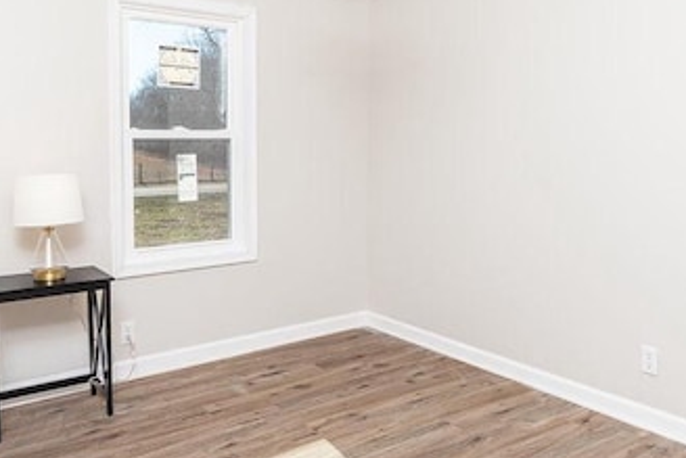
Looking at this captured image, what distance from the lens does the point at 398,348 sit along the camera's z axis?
165 inches

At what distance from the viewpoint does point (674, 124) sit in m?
2.69

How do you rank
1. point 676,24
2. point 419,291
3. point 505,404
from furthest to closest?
point 419,291
point 505,404
point 676,24

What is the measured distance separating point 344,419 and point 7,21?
100 inches

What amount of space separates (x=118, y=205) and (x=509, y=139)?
2.18m

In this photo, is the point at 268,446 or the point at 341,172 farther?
the point at 341,172

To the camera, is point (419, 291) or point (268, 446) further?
point (419, 291)

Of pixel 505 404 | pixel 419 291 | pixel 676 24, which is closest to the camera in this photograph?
pixel 676 24

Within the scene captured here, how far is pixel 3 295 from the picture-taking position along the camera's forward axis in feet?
9.62

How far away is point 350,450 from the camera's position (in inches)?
112

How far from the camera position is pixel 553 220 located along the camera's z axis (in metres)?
3.27

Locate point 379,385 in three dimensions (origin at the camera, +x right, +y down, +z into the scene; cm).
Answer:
(20, 83, 357)

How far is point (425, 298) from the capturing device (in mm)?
4169

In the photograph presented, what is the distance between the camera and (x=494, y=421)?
3083mm

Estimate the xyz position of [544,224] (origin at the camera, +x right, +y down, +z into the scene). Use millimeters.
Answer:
(1047, -29, 3314)

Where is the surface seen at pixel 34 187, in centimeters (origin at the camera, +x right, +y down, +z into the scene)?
(-141, -20, 301)

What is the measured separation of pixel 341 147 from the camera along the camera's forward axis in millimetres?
4410

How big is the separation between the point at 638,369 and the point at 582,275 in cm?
48

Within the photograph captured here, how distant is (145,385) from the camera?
362cm

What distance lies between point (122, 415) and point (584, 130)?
2623mm

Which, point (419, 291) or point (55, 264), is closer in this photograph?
point (55, 264)

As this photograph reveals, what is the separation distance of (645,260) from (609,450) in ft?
2.70

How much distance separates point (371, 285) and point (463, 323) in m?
0.92
